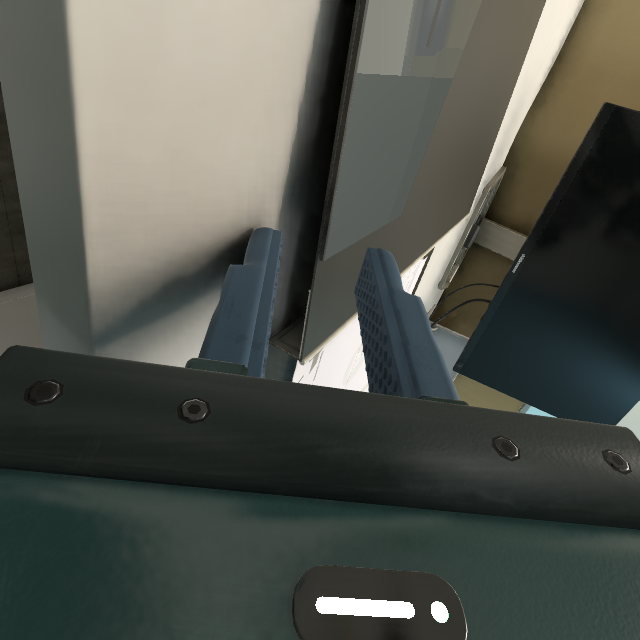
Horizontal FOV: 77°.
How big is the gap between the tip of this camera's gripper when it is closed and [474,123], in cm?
22.7

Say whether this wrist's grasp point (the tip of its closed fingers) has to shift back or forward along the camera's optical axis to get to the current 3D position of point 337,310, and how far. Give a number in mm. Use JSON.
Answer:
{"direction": "forward", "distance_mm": 53}

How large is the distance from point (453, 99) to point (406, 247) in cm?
9.1

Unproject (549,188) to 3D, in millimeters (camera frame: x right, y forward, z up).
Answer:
(409, 710, 234)

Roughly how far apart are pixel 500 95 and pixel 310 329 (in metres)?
0.30

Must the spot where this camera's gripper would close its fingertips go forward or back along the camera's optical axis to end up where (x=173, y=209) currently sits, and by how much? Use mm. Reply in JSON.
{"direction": "back", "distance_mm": 45}

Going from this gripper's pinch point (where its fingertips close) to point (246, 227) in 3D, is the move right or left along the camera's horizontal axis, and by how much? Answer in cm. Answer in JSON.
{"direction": "left", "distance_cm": 2.6}

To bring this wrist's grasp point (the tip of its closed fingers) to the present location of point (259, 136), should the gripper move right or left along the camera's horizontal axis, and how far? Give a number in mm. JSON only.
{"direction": "left", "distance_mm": 19}

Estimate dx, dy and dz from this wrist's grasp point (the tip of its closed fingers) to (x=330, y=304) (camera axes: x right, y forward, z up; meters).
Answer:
(0.005, 0.041, -0.015)

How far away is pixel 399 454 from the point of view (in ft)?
0.20

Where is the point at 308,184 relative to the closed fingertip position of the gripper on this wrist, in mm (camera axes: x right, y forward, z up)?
(-5, 9, 32)

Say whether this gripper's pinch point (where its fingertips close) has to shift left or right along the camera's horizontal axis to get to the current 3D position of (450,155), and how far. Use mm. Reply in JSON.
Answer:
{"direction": "right", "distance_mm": 90}

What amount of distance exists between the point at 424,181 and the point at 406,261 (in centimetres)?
6.1

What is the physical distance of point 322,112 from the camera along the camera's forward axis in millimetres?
144

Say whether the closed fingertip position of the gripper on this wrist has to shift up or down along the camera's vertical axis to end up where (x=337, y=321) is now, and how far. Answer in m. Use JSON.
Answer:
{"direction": "down", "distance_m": 0.023}

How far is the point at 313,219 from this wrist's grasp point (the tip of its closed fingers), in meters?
0.04

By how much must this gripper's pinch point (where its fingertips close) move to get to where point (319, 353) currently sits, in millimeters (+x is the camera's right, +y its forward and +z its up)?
(0, 130, -46)

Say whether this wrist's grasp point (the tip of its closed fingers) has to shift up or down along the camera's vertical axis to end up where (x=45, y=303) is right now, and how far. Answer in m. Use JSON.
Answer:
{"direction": "down", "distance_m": 0.018}

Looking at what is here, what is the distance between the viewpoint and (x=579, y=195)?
1.908 ft

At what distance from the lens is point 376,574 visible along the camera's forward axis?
1.77 inches
